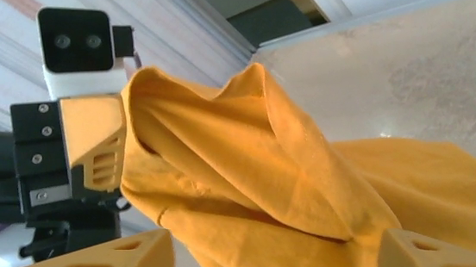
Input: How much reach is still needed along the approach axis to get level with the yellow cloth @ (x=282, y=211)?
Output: 65 millimetres
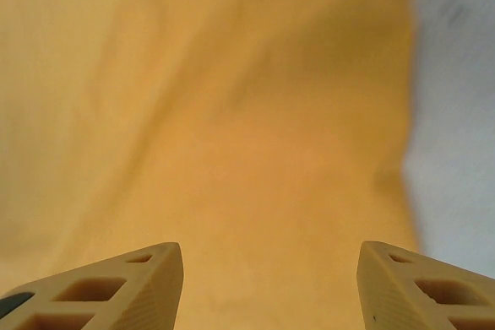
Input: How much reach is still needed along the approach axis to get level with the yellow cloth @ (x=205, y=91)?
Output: 127 millimetres
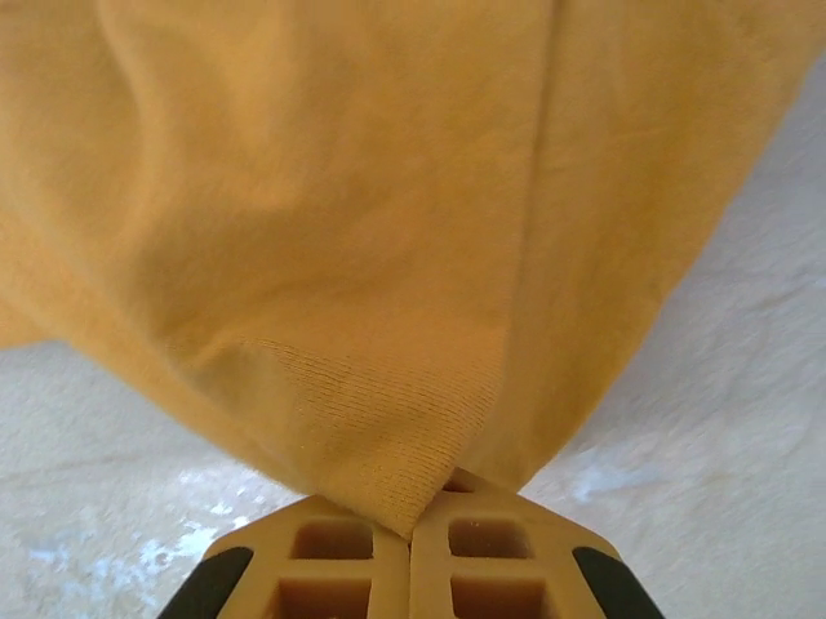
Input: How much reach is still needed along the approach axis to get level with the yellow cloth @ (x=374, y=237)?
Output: 23 millimetres
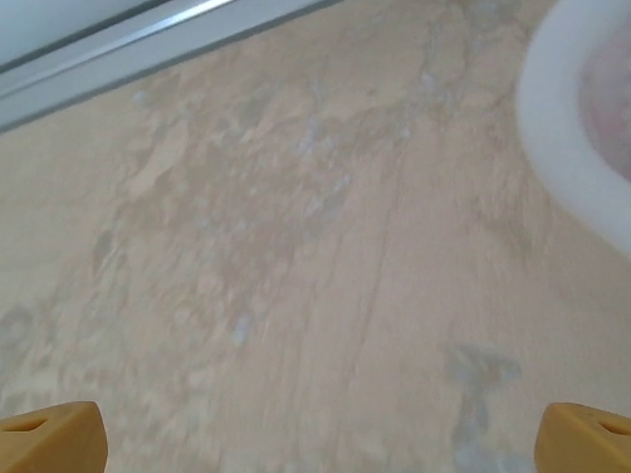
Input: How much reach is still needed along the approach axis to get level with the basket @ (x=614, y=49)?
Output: 70 millimetres
